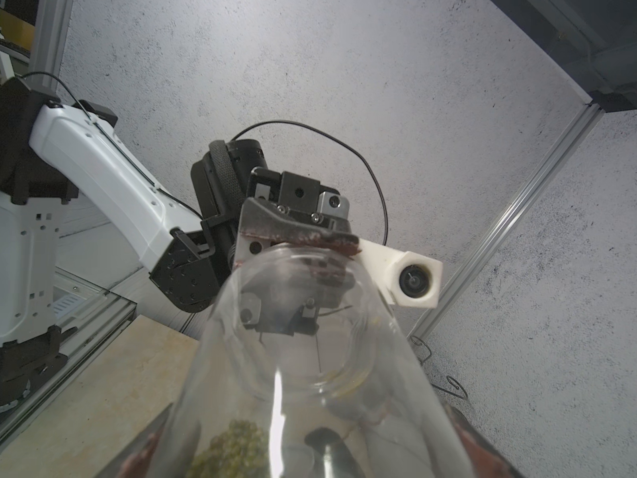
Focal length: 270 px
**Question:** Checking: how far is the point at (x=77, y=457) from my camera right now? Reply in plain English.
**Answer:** I'd estimate 378 millimeters.

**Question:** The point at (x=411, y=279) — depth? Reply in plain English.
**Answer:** Maybe 174 millimeters.

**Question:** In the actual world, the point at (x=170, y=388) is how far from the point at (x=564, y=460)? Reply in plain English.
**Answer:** Just about 706 millimeters.

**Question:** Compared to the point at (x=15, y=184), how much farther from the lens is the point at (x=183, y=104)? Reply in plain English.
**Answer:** It's 289 millimeters farther away.

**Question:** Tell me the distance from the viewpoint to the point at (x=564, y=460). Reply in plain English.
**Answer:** Somewhere near 401 millimeters.

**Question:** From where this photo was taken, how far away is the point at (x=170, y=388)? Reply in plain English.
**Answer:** Close to 543 millimeters.

